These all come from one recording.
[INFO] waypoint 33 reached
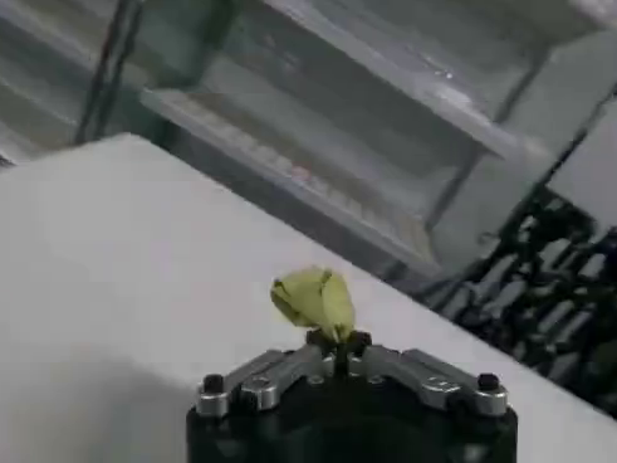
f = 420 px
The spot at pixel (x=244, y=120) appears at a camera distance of 128.8 cm.
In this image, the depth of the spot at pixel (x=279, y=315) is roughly 45.8 cm.
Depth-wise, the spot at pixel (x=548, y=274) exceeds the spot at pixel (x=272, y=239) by 51.3 cm.
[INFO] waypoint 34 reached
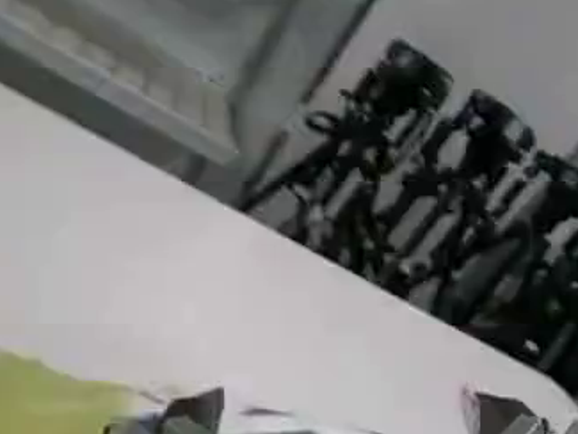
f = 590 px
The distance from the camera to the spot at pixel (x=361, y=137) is 121.1 cm.
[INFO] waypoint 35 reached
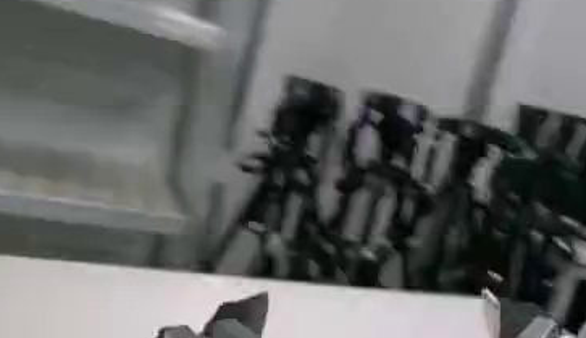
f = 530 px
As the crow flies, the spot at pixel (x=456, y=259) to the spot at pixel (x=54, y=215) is 103.5 cm.
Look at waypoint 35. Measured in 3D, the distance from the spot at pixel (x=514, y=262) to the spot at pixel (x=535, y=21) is 103.3 cm.
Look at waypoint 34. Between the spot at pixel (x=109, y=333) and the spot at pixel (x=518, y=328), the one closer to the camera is the spot at pixel (x=109, y=333).
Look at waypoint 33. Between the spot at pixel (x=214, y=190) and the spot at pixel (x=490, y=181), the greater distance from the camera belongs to the spot at pixel (x=490, y=181).
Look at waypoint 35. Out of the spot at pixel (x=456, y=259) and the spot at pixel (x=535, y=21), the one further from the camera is the spot at pixel (x=535, y=21).
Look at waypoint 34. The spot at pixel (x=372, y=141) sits 119.4 cm from the camera.
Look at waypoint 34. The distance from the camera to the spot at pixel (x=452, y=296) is 151.2 cm.
